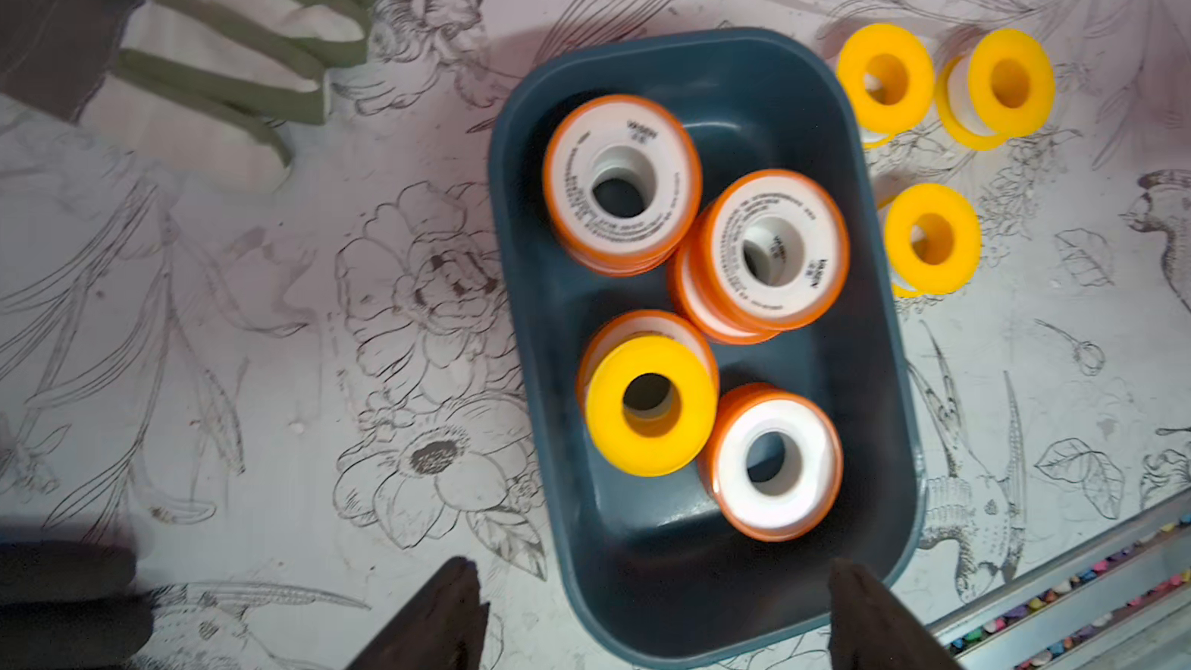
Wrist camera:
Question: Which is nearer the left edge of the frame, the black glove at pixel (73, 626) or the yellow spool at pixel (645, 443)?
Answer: the black glove

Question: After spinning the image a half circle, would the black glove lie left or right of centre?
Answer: right

